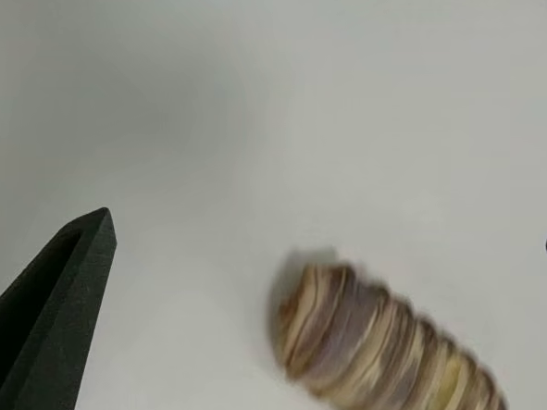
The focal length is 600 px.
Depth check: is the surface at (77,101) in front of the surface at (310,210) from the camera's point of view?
yes
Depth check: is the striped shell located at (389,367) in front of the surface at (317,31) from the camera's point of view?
yes
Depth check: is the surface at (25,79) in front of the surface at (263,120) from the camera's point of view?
yes
